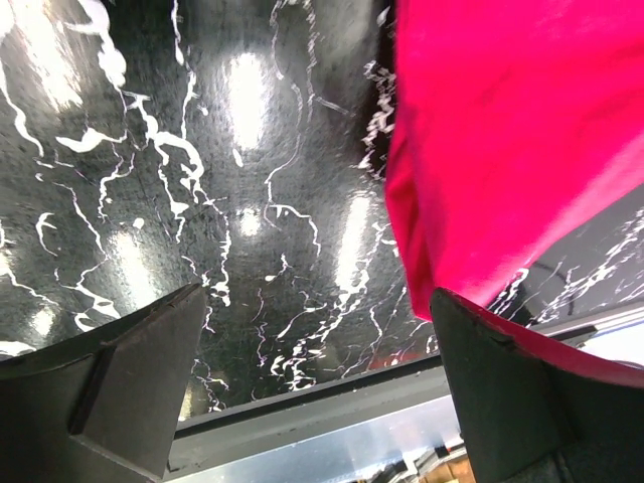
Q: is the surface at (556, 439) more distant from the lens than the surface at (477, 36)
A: No.
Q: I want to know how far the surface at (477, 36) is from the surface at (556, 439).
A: 137 millimeters.
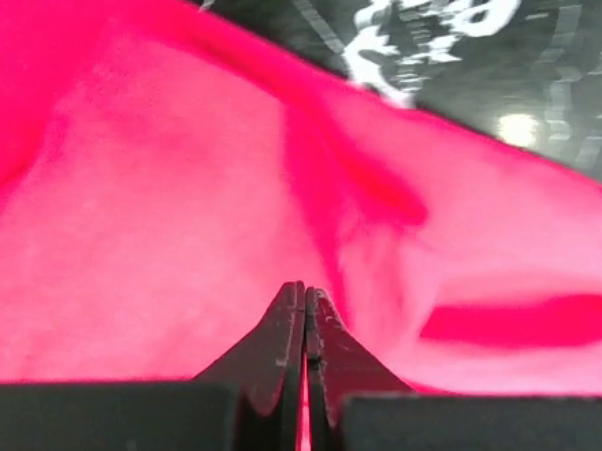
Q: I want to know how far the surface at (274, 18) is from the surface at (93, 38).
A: 61 millimeters.
